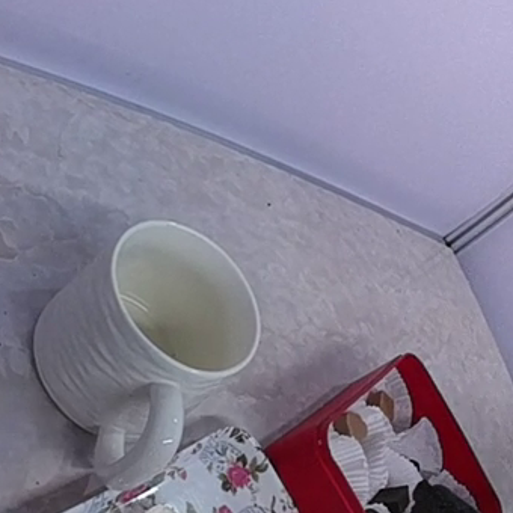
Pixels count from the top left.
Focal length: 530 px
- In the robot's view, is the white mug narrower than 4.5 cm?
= no
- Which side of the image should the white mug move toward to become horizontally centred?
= right
